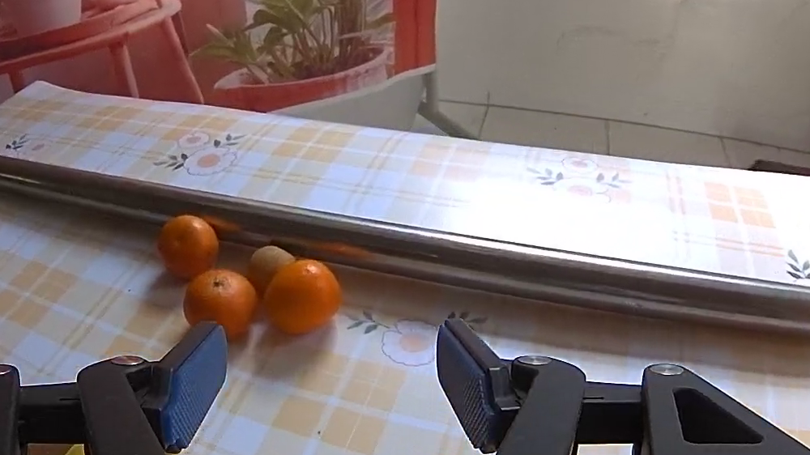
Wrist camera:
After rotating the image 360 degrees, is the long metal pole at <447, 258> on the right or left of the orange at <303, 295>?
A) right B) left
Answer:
A) right
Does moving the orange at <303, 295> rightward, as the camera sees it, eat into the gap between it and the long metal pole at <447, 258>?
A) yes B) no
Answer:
A) yes
